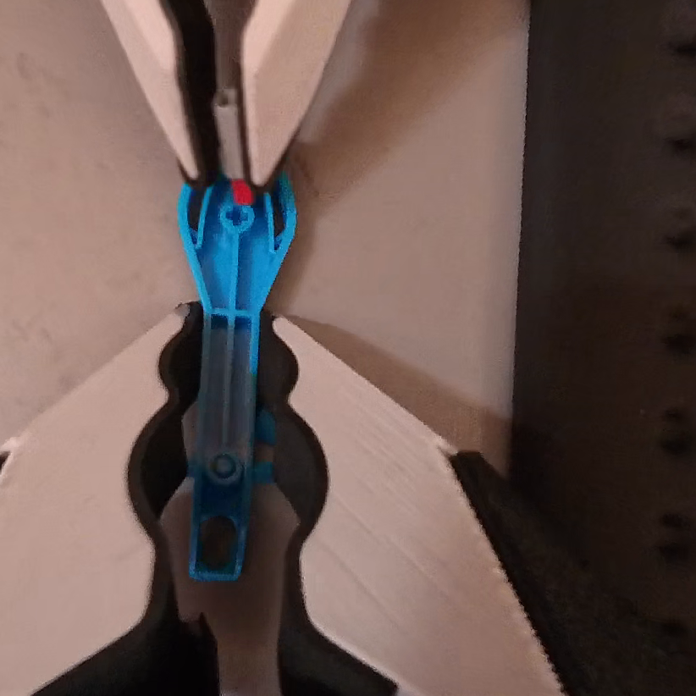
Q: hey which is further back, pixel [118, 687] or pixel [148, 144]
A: pixel [148, 144]
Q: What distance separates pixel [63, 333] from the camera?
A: 0.144 metres
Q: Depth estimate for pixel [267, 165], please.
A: 0.130 metres
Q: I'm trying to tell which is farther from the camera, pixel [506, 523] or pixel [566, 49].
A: pixel [566, 49]
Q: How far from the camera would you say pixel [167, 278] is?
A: 0.151 metres
